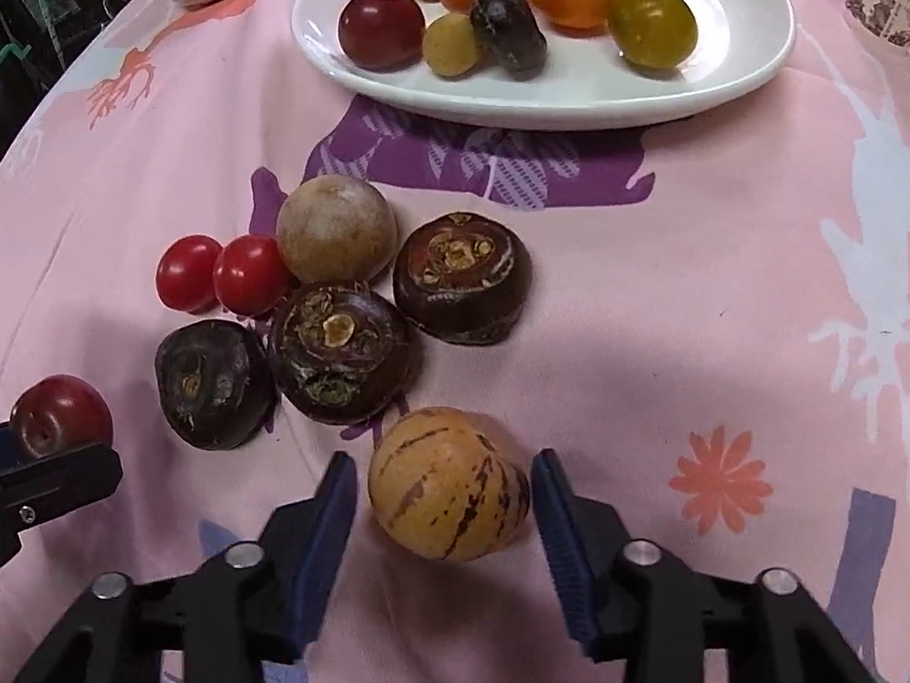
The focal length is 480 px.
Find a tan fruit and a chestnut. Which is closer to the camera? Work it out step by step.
Tan fruit: at (449, 499), depth ≈ 10.1 cm
Chestnut: at (462, 269), depth ≈ 13.8 cm
Compare the depths: 10.1 < 13.8
Answer: tan fruit
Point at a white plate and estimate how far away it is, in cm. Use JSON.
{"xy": [583, 90], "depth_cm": 17.4}
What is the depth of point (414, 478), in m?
0.104
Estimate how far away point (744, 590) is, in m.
0.068
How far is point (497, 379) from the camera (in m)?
0.147
